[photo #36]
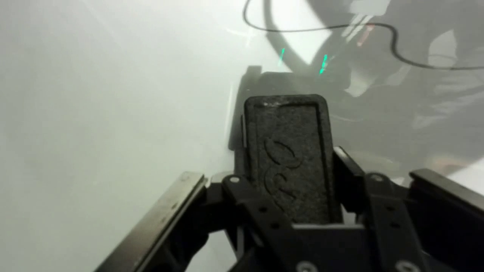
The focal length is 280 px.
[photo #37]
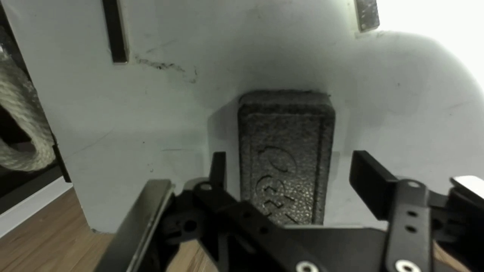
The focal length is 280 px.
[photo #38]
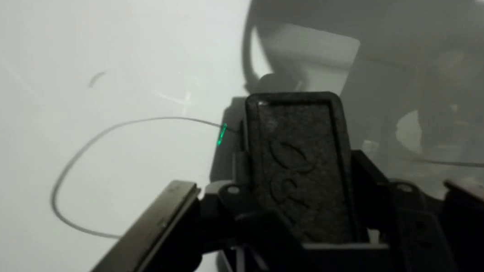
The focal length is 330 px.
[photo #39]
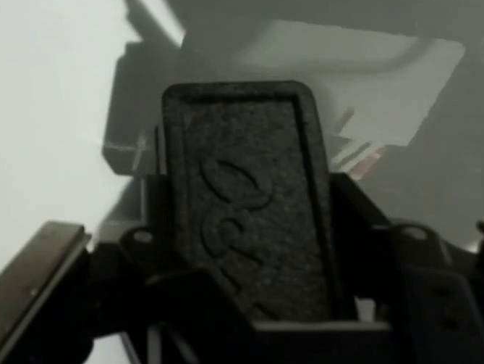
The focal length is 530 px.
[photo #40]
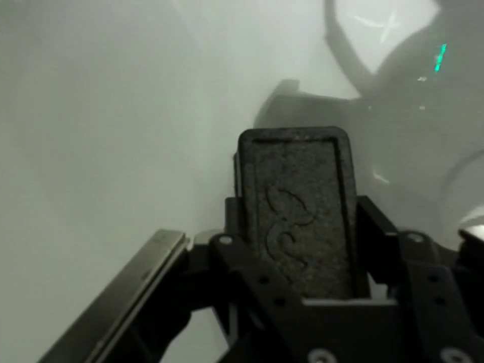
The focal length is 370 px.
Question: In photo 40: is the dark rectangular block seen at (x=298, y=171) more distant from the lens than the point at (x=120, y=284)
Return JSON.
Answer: {"result": true}

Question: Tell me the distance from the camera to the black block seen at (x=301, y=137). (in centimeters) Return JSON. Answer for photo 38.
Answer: {"result_cm": 16.5}

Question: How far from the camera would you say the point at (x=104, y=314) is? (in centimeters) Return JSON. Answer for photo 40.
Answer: {"result_cm": 8.8}

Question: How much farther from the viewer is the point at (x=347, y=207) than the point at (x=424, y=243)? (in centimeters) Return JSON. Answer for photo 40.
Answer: {"result_cm": 3.3}

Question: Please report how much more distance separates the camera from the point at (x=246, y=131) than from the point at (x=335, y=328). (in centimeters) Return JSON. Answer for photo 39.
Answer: {"result_cm": 6.4}

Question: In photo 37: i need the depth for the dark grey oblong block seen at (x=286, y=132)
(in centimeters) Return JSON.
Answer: {"result_cm": 14.9}

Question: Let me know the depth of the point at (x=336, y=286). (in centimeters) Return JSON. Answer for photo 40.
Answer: {"result_cm": 14.2}

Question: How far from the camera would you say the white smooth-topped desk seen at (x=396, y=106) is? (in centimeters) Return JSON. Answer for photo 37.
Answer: {"result_cm": 16.0}

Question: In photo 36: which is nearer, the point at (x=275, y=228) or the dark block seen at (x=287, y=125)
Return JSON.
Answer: {"result": "point at (x=275, y=228)"}

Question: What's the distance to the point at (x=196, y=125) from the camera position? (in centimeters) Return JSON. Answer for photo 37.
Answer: {"result_cm": 18.6}

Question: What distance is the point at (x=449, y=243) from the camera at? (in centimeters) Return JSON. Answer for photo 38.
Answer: {"result_cm": 11.7}

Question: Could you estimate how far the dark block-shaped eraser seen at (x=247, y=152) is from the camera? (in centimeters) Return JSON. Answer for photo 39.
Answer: {"result_cm": 16.3}

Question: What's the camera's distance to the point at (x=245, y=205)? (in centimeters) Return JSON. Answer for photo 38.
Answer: {"result_cm": 11.0}

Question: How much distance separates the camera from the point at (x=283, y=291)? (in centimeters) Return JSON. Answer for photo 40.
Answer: {"result_cm": 9.2}

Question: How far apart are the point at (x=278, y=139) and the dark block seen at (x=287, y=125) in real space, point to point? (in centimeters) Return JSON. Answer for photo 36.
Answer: {"result_cm": 1.1}

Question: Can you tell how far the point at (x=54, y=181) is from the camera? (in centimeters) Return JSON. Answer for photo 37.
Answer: {"result_cm": 108.9}

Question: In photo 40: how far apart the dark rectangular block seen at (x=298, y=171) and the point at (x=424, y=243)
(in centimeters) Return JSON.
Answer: {"result_cm": 6.0}

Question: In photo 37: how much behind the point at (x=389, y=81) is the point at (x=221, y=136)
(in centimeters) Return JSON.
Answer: {"result_cm": 2.9}

